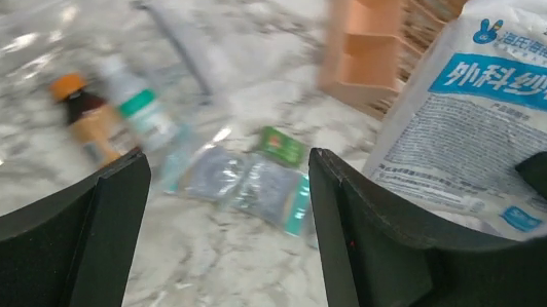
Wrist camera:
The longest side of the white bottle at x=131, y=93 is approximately 10.1cm.
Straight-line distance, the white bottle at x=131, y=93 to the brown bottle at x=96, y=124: 4.5cm.
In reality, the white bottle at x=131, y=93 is 3.6cm wide.
